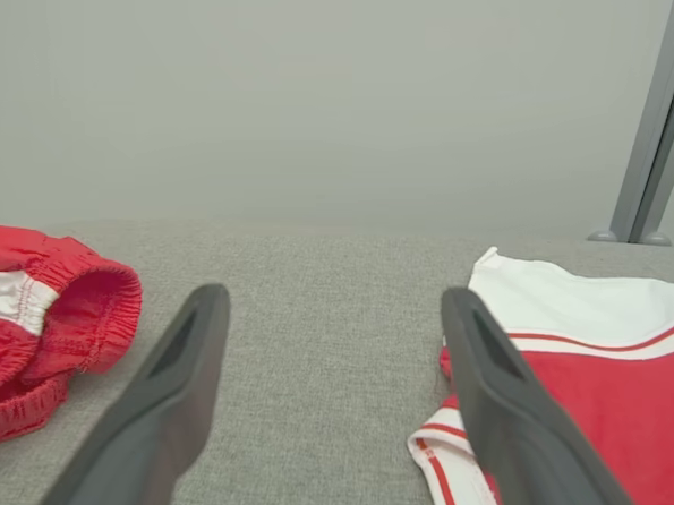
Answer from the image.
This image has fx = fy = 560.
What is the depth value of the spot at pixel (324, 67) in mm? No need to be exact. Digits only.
673
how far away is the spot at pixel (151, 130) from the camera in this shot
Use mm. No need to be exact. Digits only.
745
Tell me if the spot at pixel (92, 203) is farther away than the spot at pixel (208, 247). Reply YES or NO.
YES
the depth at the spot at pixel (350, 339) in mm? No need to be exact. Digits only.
308
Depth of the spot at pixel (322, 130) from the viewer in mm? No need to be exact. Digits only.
711
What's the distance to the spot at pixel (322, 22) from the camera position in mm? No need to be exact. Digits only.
650
